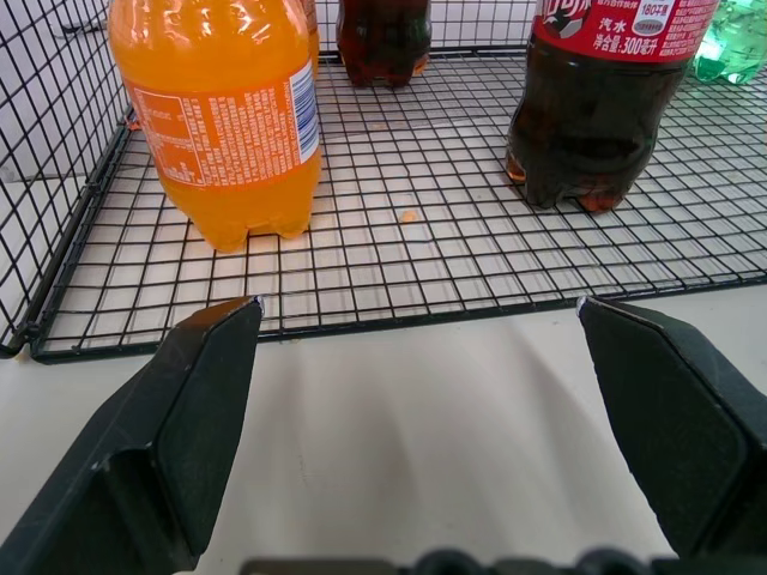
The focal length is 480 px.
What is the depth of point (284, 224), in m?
0.194
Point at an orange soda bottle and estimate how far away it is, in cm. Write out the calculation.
Position in the image: (222, 120)
Endpoints: (140, 127), (317, 121)
Span in pixels = sqrt((317 - 140)**2 + (127 - 121)**2) = 177 px
Real span ~ 6.1 cm
Distance from the camera = focal length * real span / span in pixels = 480 * 6.1 / 177 = 16.5 cm
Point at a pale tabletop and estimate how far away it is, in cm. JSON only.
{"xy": [406, 406], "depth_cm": 14.5}
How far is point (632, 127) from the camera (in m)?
0.186
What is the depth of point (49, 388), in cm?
14.5
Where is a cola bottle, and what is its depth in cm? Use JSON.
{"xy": [598, 103], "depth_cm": 17.9}
